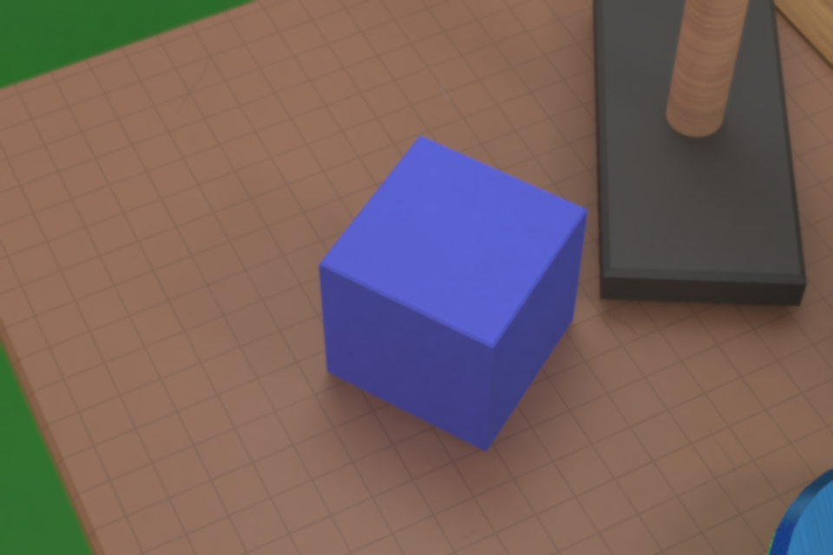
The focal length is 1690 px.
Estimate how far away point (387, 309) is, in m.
0.442
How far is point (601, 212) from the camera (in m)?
0.501
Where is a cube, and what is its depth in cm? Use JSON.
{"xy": [451, 290], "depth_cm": 43.8}
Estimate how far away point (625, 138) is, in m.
0.516
